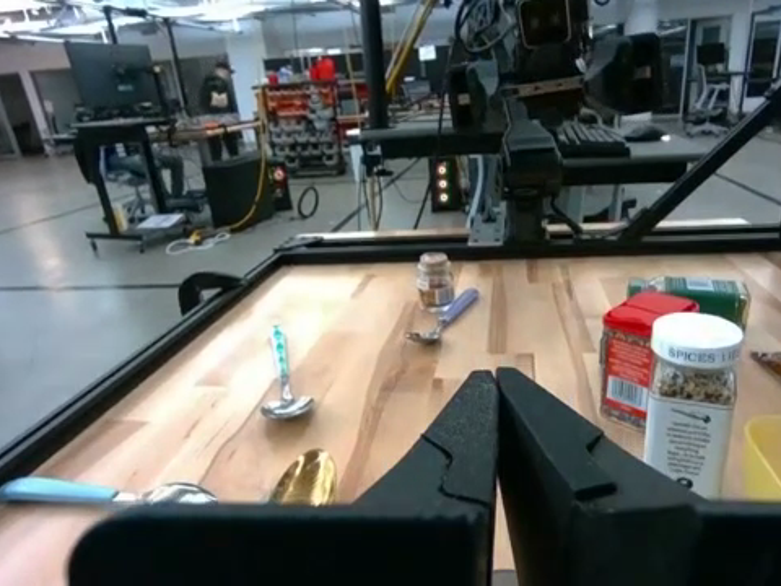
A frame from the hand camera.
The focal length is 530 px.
Q: lateral offset of the red-lidded spice tin near (625, 357) from the end effector's fingertips.

right by 0.114 m

If I wanted my jaws lined up with the white round lid near (697, 341), how far would I slide sideways?

right by 0.119 m

Depth of the red-lidded spice tin near (625, 357) from the viewer?

around 0.361 m

Compute the lateral displacement of the metal spoon near (293, 406) from the center of the fingertips.

left by 0.130 m

